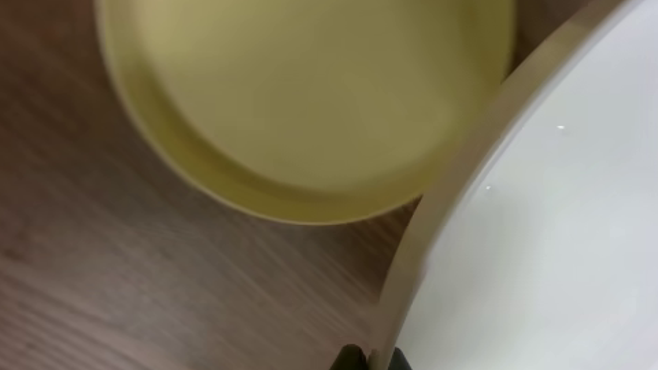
**Question:** From this vantage point, how far off is pixel (111, 358)? Report lengths in centimeters. No need to be exact. Reply in plain English.
**Answer:** That's 26 cm.

**Question:** Is pixel (128, 214) in excess of 50 cm from the lens?
**Answer:** no

**Question:** Quick one: depth of pixel (539, 321)? Report lengths in centimeters. No need to be exact. Reply in plain English.
**Answer:** I'd say 10 cm.

**Question:** is pixel (348, 162) behind pixel (391, 346) depth-wise
**Answer:** yes

**Question:** What's the range from the camera to pixel (302, 113)? Report lengths in centimeters. No need to be exact. Reply in plain English.
**Answer:** The camera is 24 cm from pixel (302, 113).

**Question:** Please verify whether the lens is less than 10 cm from pixel (130, 218).
**Answer:** no

